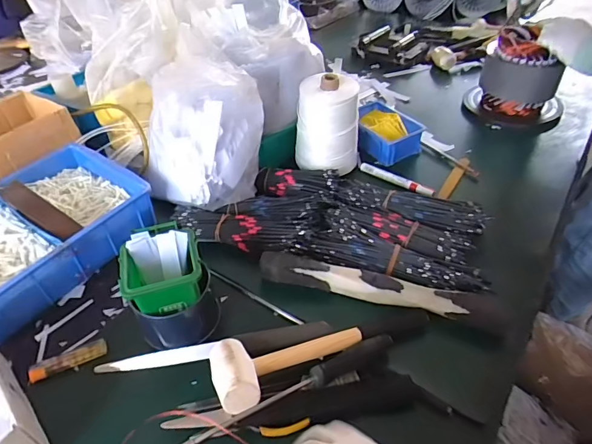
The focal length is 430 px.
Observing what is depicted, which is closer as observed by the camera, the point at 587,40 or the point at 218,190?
the point at 218,190

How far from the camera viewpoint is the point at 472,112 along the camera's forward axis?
0.959m

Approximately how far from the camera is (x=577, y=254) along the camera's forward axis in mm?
1021

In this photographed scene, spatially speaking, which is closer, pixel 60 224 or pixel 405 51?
pixel 60 224

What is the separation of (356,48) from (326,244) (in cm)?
80.9

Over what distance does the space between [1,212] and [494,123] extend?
36.27 inches

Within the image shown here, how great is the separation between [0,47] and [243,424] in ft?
4.980

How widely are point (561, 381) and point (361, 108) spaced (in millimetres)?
712

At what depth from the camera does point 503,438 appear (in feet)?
2.805

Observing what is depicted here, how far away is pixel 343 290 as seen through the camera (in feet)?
1.824

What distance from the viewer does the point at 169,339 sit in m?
0.512

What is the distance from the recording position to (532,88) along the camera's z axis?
2.881 feet

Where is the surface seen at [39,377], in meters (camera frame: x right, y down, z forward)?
(-0.301, 0.183, 0.502)

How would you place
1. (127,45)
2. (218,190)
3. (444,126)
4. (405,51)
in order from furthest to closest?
(405,51)
(444,126)
(127,45)
(218,190)

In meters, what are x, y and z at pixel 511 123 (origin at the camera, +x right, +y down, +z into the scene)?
(0.454, -0.207, 0.904)

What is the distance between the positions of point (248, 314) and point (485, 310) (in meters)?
0.299

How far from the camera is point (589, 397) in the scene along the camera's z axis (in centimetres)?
86.2

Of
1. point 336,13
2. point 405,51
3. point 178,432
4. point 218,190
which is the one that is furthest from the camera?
point 336,13

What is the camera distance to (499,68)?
2.918ft

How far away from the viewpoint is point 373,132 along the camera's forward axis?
0.800 metres

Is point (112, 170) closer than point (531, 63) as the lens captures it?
Yes

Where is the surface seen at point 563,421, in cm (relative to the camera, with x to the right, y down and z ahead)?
(58.7, 43.7, 94.0)

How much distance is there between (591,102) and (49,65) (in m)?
1.382
